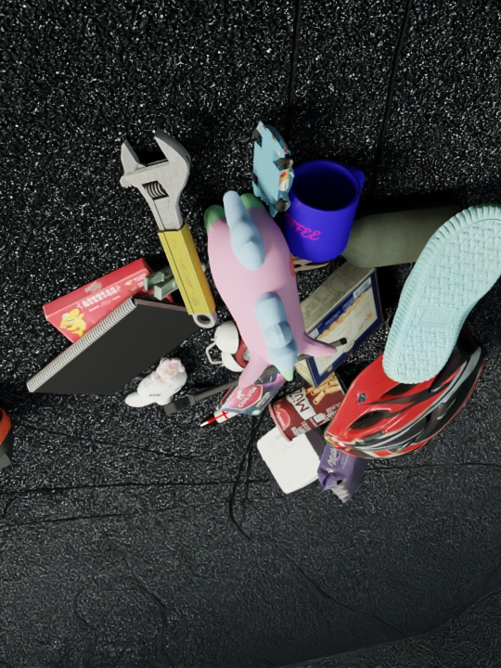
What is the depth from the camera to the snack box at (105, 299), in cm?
102.0
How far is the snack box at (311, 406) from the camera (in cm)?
136.4
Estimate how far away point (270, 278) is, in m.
0.899
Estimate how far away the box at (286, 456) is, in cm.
147.4
